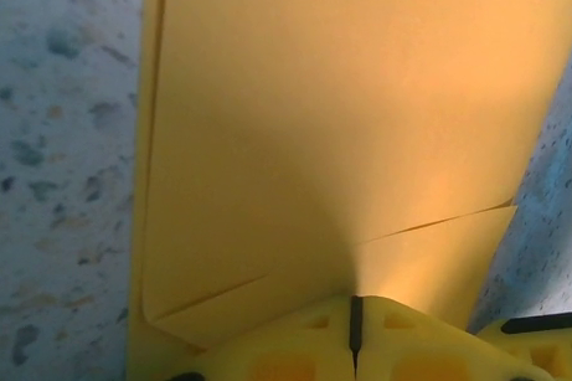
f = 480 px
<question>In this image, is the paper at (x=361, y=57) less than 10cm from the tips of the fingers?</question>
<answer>yes</answer>
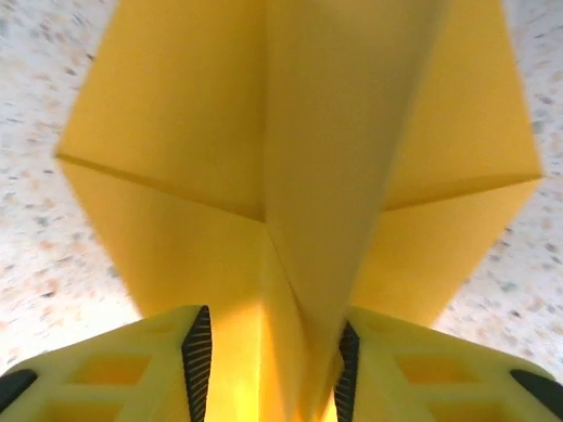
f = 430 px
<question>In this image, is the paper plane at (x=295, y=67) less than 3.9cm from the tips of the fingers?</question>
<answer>no</answer>
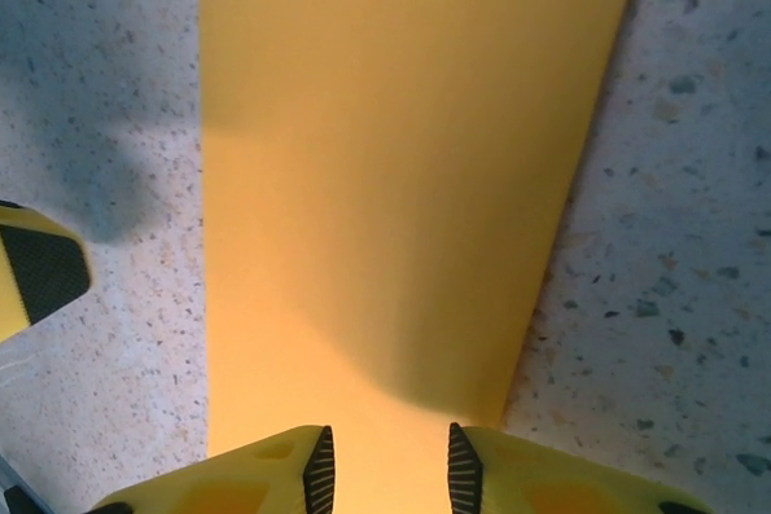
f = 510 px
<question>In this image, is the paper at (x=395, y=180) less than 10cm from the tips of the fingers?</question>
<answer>yes</answer>
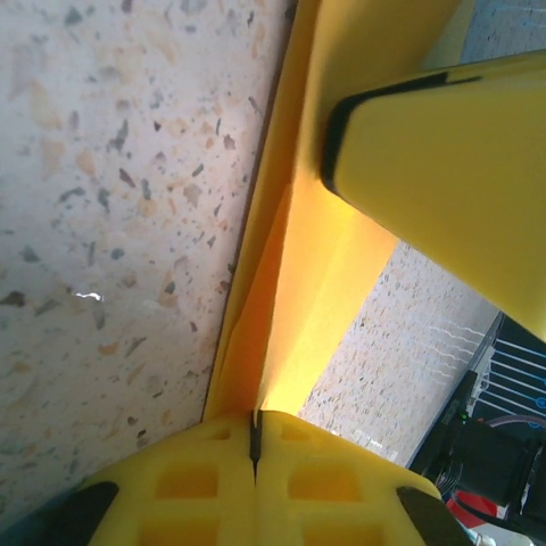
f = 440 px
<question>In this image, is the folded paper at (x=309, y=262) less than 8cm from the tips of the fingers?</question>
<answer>yes</answer>
